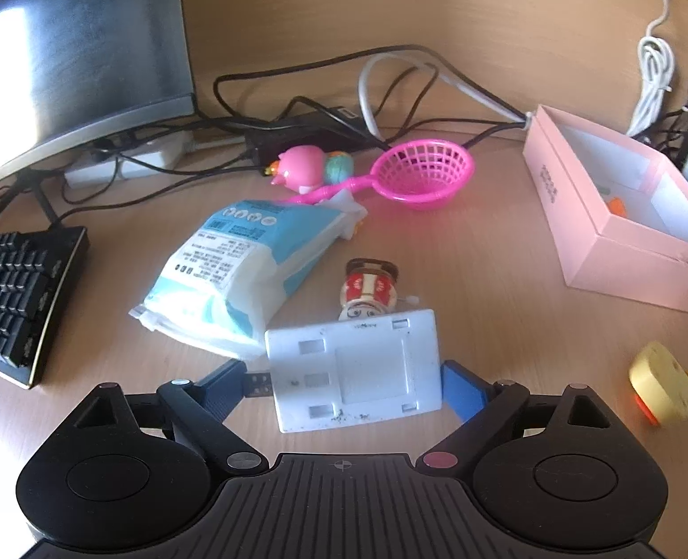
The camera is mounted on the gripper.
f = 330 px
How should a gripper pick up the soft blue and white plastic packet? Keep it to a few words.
Gently, around its middle, without squeezing hard.
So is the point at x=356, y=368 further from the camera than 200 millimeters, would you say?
nope
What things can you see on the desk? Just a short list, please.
Monitor, keyboard, cables, soft packet, pink scoop, small toys, pink box, white plastic object.
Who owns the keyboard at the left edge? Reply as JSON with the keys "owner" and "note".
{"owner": null, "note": "The photo can't show who owns the keyboard."}
